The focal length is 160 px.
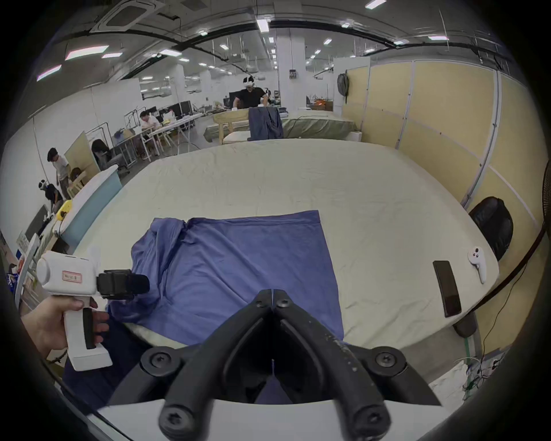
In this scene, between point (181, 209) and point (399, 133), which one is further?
point (399, 133)

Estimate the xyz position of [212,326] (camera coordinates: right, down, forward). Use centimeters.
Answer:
(-12.2, 20.2, 25.5)

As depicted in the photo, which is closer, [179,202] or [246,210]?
[246,210]

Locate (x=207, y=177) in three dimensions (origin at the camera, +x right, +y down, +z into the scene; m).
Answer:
(-0.315, -0.201, 0.691)

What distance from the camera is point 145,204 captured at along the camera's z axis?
0.588 metres

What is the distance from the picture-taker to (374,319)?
23.9cm

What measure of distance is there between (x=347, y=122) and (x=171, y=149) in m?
3.941

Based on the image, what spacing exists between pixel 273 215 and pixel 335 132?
1.932 m

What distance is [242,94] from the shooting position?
2446mm

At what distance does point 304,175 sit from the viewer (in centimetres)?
63.1

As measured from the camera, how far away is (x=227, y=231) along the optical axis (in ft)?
1.420

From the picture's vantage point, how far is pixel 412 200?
488 millimetres

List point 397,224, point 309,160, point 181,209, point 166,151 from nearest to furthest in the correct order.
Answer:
point 397,224 < point 181,209 < point 309,160 < point 166,151

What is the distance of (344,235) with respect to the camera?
397 millimetres

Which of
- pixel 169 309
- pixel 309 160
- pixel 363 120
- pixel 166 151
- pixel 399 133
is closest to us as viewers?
pixel 169 309

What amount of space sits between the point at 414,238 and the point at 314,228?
30.9 centimetres

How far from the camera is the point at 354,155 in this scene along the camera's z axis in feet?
2.633

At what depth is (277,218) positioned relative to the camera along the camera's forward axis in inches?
18.15

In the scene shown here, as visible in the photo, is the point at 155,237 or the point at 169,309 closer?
the point at 169,309

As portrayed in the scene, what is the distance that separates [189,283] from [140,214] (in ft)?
1.534

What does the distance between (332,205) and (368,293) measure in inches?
11.36

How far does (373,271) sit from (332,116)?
7.853 feet

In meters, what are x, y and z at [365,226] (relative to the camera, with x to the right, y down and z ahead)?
(0.252, 0.014, 0.413)
